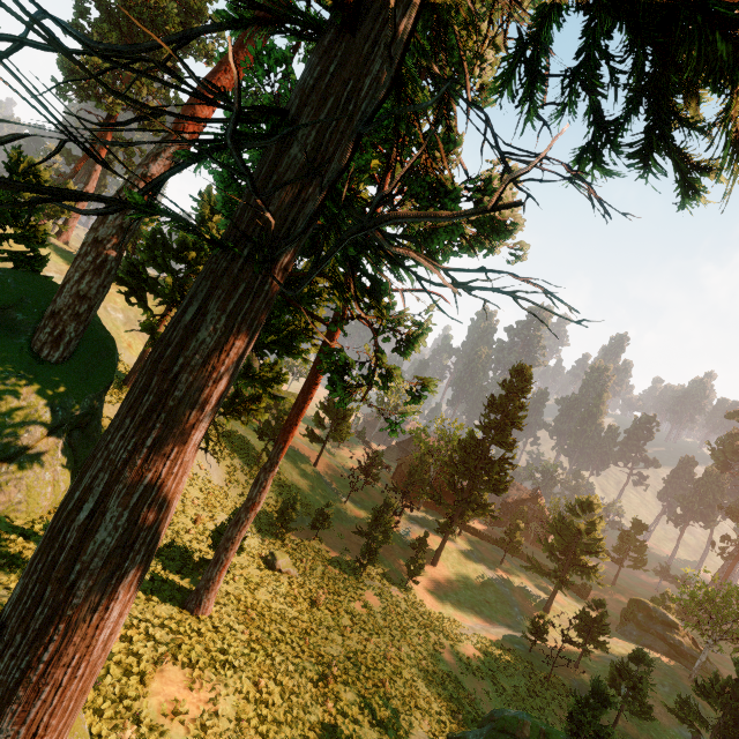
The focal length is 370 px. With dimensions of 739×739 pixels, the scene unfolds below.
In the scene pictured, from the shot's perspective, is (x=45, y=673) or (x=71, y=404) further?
(x=71, y=404)

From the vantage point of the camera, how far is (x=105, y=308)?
34.7m

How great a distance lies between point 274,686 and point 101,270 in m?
17.9

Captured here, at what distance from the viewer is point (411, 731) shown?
15172 millimetres

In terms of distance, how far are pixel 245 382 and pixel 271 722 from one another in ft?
39.5

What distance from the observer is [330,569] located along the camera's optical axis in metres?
27.4

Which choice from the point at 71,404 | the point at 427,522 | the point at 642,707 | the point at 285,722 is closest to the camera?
the point at 285,722

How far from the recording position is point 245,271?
6.04 metres

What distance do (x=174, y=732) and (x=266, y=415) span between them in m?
14.4

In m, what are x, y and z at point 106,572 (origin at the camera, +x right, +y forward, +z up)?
(-4.02, 5.65, -3.10)

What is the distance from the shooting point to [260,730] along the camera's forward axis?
1101cm

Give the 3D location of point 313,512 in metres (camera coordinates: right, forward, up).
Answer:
(-5.53, 36.50, -14.09)

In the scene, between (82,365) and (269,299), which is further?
(82,365)

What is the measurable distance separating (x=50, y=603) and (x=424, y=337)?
10.4m

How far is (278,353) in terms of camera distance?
19.6 meters

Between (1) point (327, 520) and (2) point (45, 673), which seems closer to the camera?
(2) point (45, 673)

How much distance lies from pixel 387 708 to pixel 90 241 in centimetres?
2358

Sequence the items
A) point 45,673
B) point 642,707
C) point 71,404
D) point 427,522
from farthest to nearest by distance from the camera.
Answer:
point 427,522
point 642,707
point 71,404
point 45,673

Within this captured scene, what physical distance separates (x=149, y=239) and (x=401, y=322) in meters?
21.7

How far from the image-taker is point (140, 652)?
1095cm

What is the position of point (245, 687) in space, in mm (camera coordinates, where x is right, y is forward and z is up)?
(-3992, 11883, -10230)

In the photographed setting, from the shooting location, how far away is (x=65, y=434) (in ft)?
51.3

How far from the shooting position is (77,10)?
40500 millimetres
